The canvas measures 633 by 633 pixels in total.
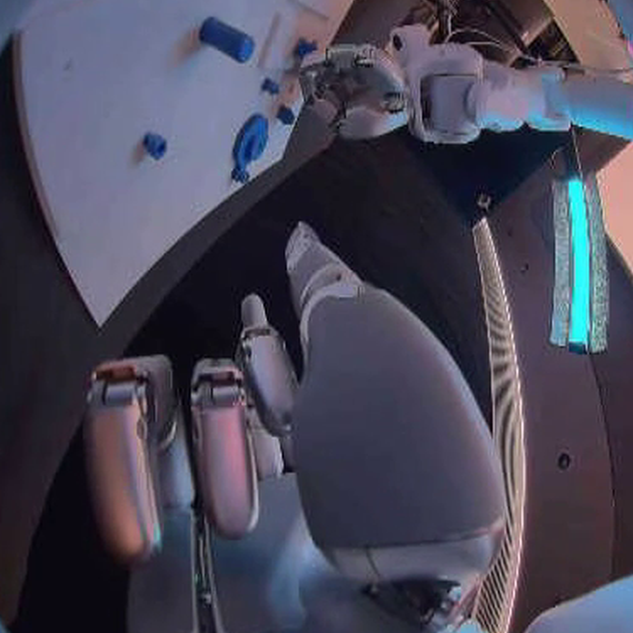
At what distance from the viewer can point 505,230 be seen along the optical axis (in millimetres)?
2068

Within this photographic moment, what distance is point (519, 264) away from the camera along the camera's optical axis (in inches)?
68.03

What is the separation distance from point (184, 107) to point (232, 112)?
0.260ft

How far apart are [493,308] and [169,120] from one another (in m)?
2.427

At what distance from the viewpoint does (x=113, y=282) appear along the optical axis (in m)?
0.172

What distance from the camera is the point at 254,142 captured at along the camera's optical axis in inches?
10.49

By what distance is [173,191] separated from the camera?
0.196 m

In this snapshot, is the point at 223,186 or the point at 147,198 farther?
the point at 223,186

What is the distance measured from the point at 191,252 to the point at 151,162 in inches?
7.95

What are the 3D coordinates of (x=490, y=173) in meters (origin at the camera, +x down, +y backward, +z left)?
(-1.510, -2.220, -2.188)

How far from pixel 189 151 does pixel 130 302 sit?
0.563 feet

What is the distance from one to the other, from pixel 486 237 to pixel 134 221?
3251 millimetres

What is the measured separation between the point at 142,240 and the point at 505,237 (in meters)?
3.045

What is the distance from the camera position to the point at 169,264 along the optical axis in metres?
0.292

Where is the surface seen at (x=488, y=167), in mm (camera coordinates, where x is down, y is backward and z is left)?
(-1551, -2200, -2152)

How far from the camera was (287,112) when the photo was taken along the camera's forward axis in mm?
298

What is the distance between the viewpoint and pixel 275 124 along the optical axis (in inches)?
12.57

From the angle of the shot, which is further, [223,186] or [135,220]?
[223,186]

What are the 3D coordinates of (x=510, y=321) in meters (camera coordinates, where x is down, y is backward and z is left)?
(0.003, -1.575, -1.693)

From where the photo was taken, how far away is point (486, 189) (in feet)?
7.673
